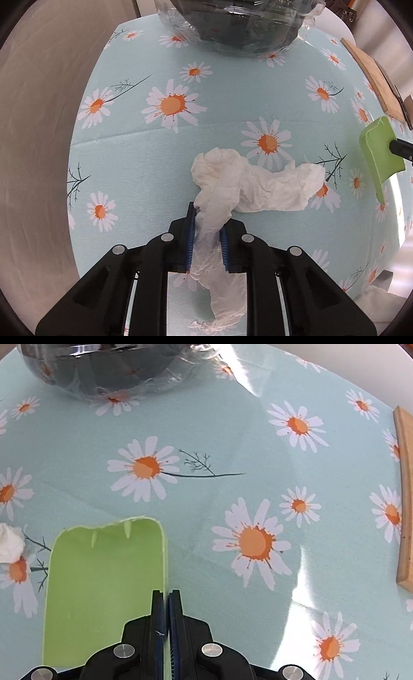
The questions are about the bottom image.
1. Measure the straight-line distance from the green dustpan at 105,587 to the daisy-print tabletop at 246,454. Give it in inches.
6.3 in
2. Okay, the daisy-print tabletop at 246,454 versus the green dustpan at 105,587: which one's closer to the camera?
the green dustpan
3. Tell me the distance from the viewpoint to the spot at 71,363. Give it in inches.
6.8 in
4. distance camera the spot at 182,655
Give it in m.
0.076 m
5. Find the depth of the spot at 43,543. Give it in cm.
17.7 cm
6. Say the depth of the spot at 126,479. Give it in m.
0.205 m
